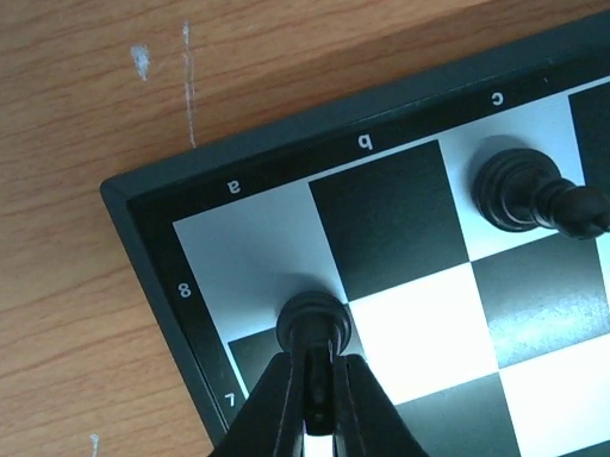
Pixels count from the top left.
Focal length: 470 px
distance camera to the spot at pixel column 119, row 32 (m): 0.113
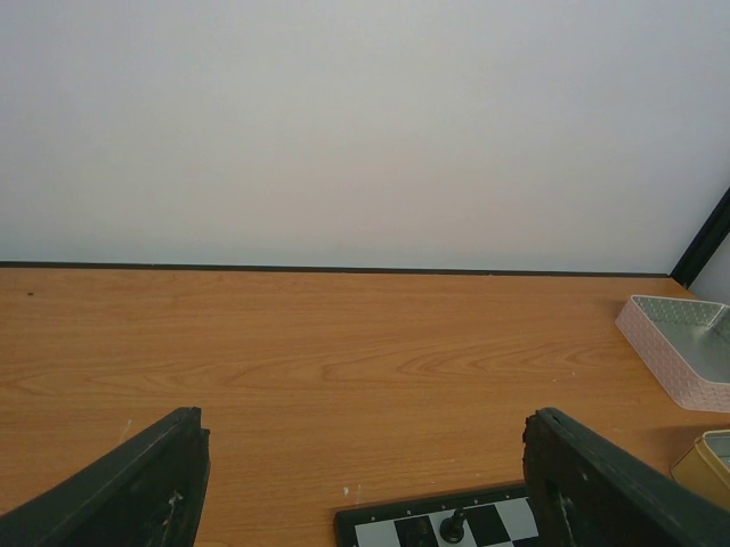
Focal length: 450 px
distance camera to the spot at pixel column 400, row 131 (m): 0.609
